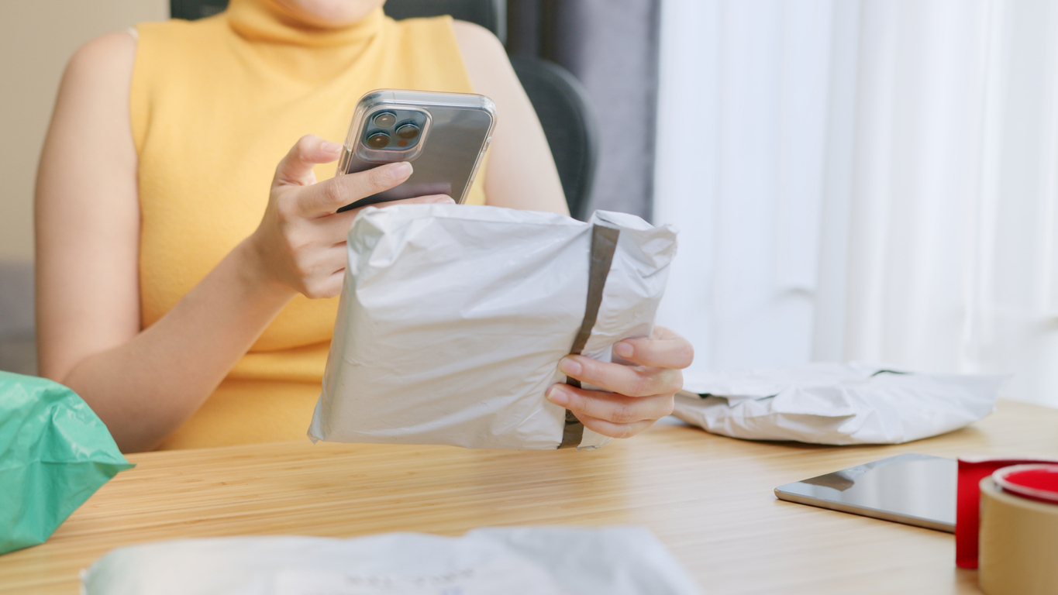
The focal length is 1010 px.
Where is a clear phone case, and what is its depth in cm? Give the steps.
Pixel: (420, 139)
Opposite edges: (346, 148), (490, 133)
Size in the image = √((490 − 346)² + (148 − 133)²) = 145 px
Actual size ≈ 9.3 cm
Distance from the camera = focal length × actual size ÷ size in the image = 1010 × 9.3 ÷ 145 = 64.8 cm
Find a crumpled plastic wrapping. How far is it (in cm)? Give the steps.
Pixel: (477, 322)
Opposite edges: (325, 380), (674, 246)
Size in the image = √((674 − 325)² + (380 − 246)²) = 374 px
Actual size ≈ 20.4 cm
Distance from the camera = focal length × actual size ÷ size in the image = 1010 × 20.4 ÷ 374 = 55.1 cm
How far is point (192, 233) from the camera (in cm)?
96.4
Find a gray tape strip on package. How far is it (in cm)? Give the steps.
Pixel: (591, 314)
Opposite edges: (567, 447), (605, 227)
Size in the image = √((605 − 567)² + (447 − 227)²) = 223 px
Actual size ≈ 12.3 cm
Distance from the camera = focal length × actual size ÷ size in the image = 1010 × 12.3 ÷ 223 = 55.7 cm
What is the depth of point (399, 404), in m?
0.562
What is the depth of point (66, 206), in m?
0.928
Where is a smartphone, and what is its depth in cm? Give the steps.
Pixel: (887, 491)
Opposite edges: (776, 490), (956, 491)
Size in the image = √((956 − 776)² + (491 − 490)²) = 180 px
Actual size ≈ 11.1 cm
Distance from the camera = focal length × actual size ÷ size in the image = 1010 × 11.1 ÷ 180 = 62.3 cm
